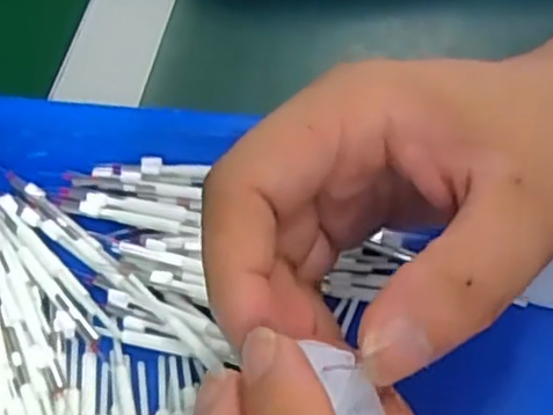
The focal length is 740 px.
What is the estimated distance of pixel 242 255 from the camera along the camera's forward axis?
179 millimetres

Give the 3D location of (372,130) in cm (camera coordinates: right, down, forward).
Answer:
(2.5, -2.0, 19.0)

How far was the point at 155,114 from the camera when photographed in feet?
0.962

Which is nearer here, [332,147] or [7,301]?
[332,147]

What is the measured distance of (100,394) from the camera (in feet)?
0.834

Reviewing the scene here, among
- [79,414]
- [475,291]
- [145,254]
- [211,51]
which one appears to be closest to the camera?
[475,291]

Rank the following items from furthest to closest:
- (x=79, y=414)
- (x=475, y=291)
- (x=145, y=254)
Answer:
1. (x=145, y=254)
2. (x=79, y=414)
3. (x=475, y=291)

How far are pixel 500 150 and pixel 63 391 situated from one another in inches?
6.36

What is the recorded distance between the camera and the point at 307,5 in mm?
370

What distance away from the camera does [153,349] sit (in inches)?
10.48

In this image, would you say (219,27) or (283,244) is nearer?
(283,244)

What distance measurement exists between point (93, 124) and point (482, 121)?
0.162m

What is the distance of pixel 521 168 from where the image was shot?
18.6cm

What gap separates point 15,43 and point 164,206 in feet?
1.671

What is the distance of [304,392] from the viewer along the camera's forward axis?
147mm

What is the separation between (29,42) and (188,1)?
41.6cm

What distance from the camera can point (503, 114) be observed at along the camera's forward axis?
19.8 centimetres

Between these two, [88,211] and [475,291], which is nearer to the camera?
[475,291]

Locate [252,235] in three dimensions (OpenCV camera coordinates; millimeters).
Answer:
(-6, 7, 181)

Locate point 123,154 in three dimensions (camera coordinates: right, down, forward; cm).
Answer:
(-6.1, -2.1, 29.8)

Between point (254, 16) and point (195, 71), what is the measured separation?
0.139 feet

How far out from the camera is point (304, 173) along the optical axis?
0.185 meters

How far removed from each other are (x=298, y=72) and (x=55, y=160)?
122 mm
